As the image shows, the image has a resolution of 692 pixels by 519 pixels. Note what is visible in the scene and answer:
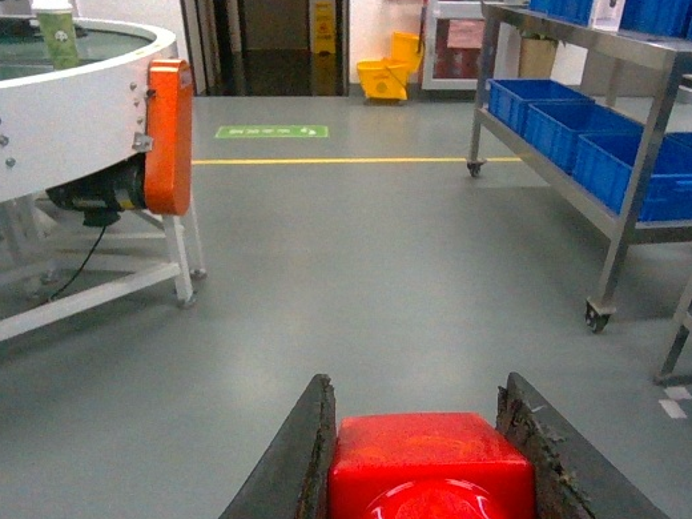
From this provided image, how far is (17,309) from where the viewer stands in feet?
6.176

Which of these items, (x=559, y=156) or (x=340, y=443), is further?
(x=559, y=156)

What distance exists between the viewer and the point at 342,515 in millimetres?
79

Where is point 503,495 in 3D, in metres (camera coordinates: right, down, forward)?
(0.024, 0.036, 0.078)

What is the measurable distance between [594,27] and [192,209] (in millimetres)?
1562

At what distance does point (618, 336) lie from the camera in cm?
176.1

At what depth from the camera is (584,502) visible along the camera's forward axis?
6.6 centimetres

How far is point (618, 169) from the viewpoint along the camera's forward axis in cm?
167.5

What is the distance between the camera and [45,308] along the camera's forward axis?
161.4cm

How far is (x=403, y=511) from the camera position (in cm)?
7.4

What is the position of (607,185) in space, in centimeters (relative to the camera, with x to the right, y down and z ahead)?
(85.8, -24.2, 173.8)

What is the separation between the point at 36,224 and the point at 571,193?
1896 mm

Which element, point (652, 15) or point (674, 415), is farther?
point (652, 15)

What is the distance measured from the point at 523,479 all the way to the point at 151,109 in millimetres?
1630

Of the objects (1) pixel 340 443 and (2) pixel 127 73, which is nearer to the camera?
(1) pixel 340 443

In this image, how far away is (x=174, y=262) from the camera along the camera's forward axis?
1.846 metres

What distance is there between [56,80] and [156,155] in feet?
1.093

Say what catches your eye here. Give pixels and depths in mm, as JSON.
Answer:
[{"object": "red block", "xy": [429, 497], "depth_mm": 75}]
